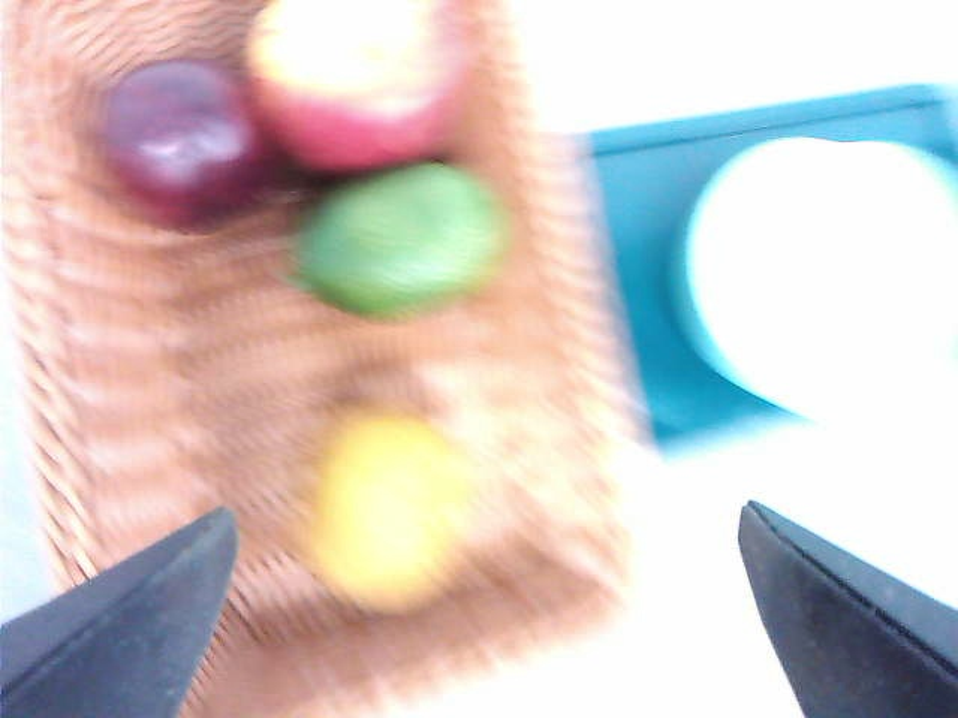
Prompt: Measure how far the red fruit at (357, 78) is from the gripper's fingertips.
Response: 184 mm

Prompt: Project the fingertip-to-green fruit at (407, 240) vector onto the approach axis: how long is it?
Response: 153 mm

Prompt: How far away along the pointing direction is the dark purple fruit at (187, 148) from the gripper fingertips?
Response: 150 mm

Prompt: how much up/down does the arm need to go, in the gripper's frame, to face the dark purple fruit at (187, 148) straight on
Response: 56 mm up

Prompt: is the dark purple fruit at (187, 148) left of the jaws
Response: yep

Prompt: Report the horizontal and vertical correction that brings the gripper in line with the green fruit at (407, 240).
Response: 32 mm left, 23 mm up

